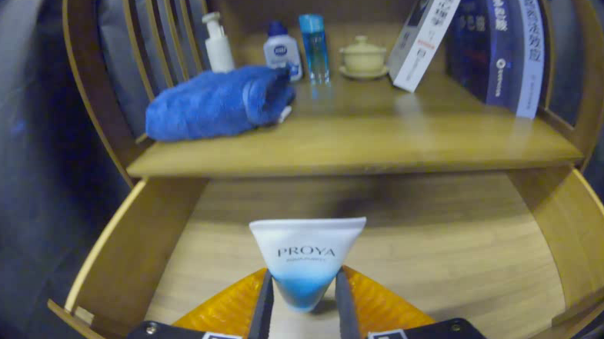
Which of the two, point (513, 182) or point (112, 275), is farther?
point (513, 182)

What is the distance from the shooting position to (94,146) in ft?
1.66

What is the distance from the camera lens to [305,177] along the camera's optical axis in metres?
0.37

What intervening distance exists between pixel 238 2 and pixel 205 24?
91 millimetres

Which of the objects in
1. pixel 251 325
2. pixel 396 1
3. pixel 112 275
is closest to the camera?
pixel 251 325

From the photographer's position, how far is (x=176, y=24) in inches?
11.91

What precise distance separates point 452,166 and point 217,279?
0.27 m

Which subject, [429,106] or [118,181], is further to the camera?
[118,181]

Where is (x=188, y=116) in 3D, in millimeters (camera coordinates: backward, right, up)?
(-244, -121, 65)

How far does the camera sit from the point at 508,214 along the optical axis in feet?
0.79

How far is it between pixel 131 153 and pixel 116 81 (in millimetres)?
460

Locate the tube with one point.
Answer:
(306,259)

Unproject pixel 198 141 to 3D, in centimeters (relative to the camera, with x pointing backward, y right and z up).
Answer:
(-26.9, -11.7, 3.7)

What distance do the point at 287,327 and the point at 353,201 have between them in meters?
0.19

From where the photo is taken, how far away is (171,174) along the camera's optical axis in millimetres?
231

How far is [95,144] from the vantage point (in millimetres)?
510

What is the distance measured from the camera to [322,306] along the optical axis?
0.20m

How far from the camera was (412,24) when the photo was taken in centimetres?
31.8
